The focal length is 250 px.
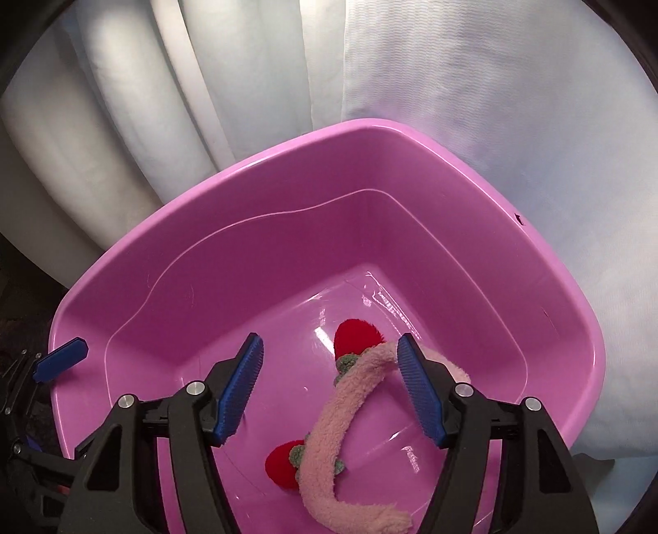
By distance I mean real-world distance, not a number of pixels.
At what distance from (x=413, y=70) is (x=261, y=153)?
0.394 ft

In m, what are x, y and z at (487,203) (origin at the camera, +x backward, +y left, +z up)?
(-0.126, -0.095, 0.046)

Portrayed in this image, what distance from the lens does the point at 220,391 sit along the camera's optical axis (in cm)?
7.6

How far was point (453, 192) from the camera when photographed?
147mm

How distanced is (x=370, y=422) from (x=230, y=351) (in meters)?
0.185

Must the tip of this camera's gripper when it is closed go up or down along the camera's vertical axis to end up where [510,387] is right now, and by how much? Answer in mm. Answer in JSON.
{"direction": "down", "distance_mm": 45}

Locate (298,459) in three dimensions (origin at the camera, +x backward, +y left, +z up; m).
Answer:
(-0.178, 0.027, -0.155)

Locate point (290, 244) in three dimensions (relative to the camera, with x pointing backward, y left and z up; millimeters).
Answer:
(-233, 37, 33)

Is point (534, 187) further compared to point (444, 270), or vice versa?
point (444, 270)

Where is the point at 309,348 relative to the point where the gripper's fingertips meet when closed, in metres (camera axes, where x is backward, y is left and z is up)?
(-0.152, 0.025, -0.042)

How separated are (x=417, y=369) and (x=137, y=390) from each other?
27.5cm

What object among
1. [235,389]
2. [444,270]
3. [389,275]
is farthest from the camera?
[389,275]

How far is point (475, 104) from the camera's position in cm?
10.1

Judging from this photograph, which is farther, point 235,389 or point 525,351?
point 525,351

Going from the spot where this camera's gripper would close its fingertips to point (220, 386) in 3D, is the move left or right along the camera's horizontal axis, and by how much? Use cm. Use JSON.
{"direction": "left", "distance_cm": 4.0}

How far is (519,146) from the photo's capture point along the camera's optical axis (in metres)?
0.110

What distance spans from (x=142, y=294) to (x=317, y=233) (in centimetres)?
17.3

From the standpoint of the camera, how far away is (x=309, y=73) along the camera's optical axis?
20.7cm

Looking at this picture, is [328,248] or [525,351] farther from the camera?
[328,248]

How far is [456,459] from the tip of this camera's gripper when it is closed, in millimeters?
89

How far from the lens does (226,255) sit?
0.203 meters

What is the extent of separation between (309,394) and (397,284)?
15.9 centimetres

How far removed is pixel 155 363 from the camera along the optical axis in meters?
0.236

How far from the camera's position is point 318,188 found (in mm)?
199

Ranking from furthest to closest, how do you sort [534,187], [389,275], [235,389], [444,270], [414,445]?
1. [389,275]
2. [414,445]
3. [444,270]
4. [534,187]
5. [235,389]

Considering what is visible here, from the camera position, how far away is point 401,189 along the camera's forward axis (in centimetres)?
19.4

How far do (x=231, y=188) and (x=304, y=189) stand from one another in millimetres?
59
